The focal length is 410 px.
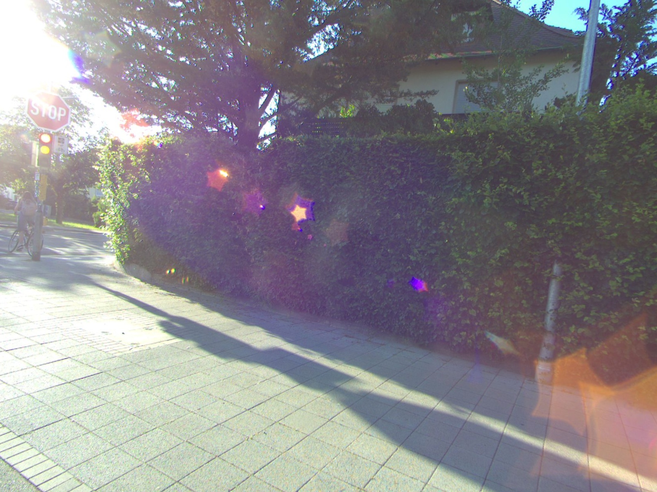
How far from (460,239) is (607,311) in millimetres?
1789

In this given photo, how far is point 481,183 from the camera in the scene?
4989 mm

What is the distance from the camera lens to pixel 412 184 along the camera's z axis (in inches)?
216

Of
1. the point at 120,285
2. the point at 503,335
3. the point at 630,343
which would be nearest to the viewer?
the point at 630,343

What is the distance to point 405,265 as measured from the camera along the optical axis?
565 cm

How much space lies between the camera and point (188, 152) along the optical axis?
7.77m

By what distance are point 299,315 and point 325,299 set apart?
0.57m

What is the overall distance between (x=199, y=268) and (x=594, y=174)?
651 cm

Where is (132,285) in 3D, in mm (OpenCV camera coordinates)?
(-3945, 765, 8277)

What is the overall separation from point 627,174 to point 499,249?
1.51 m

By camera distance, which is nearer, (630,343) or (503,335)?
(630,343)

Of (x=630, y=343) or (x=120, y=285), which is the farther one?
(x=120, y=285)

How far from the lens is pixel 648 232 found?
4.16 metres

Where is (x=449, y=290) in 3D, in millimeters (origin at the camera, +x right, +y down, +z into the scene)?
(1604, 560, 5308)

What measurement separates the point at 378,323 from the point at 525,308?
6.60ft

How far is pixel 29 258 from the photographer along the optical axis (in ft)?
38.0

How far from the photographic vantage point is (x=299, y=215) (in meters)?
6.42

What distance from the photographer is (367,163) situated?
5896mm

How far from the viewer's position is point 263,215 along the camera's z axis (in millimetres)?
6822

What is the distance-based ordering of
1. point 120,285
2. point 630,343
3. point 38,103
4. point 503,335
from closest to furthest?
point 630,343 → point 503,335 → point 120,285 → point 38,103

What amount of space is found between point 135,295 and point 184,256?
3.87ft

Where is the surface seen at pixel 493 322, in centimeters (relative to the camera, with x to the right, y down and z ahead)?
(210, 93, 507)

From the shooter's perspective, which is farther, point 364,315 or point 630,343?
point 364,315
